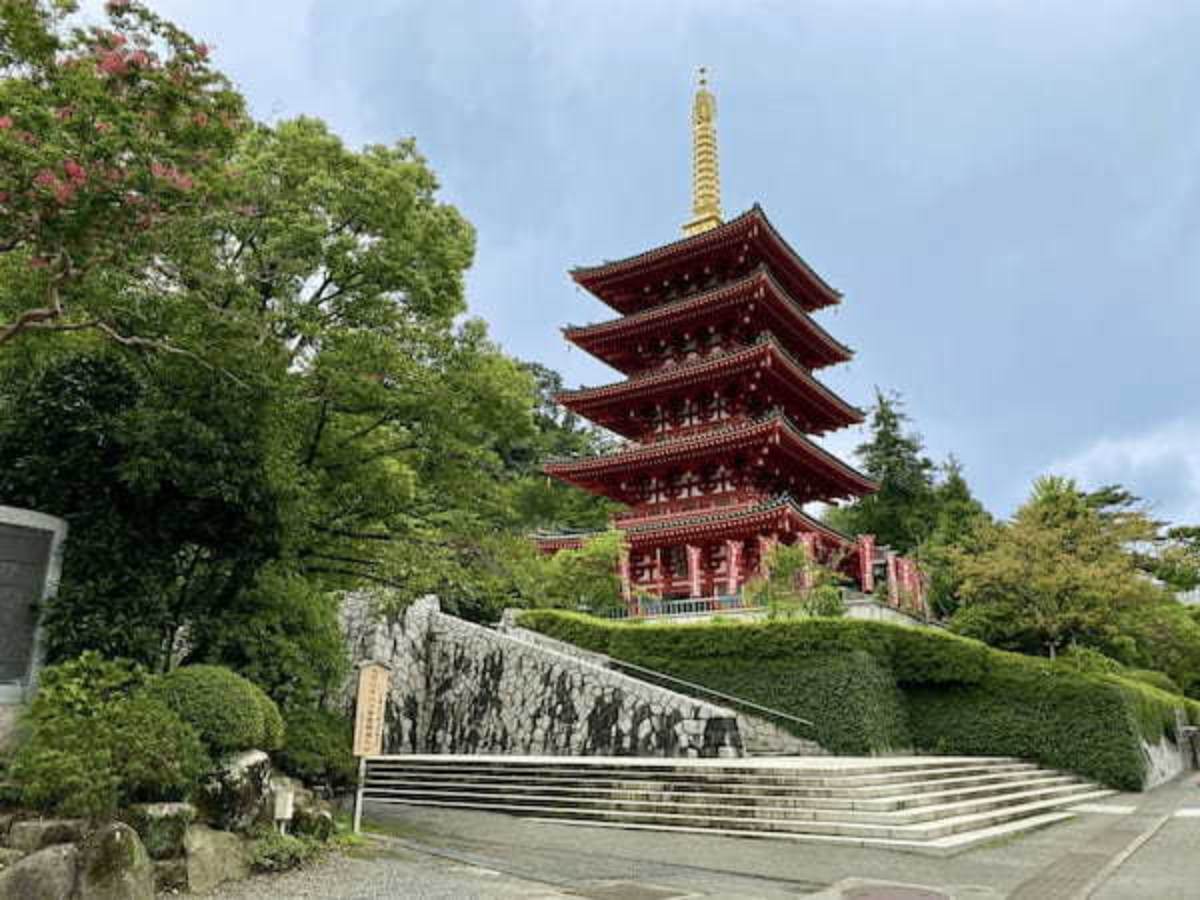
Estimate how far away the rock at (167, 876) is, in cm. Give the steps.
Edge pixels: (169, 859), (169, 893)
Real span ≈ 26.1 cm
Apparent span = 893 - 859 = 34 px
Focal length ≈ 800 px
Depth = focal length × real span / apparent span = 800 × 26.1 / 34 = 614.1 cm
